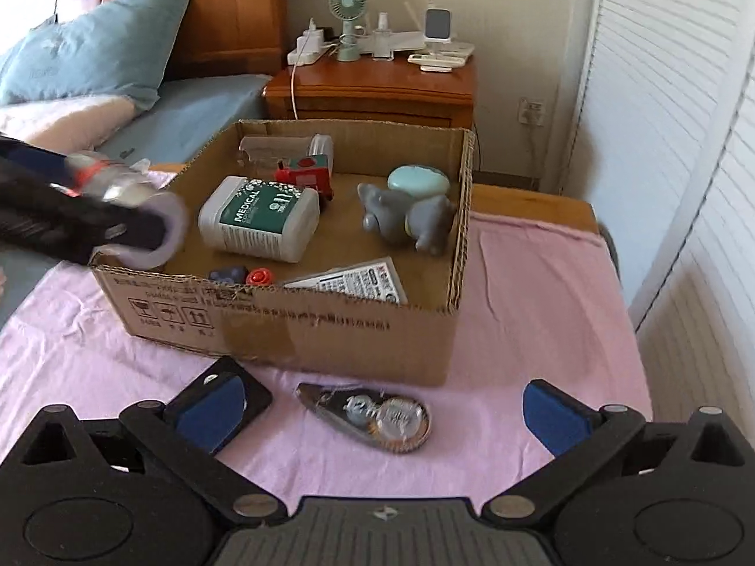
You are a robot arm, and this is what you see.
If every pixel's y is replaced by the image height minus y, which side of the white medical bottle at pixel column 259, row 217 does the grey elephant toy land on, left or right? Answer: right
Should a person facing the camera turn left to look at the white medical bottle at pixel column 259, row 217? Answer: no
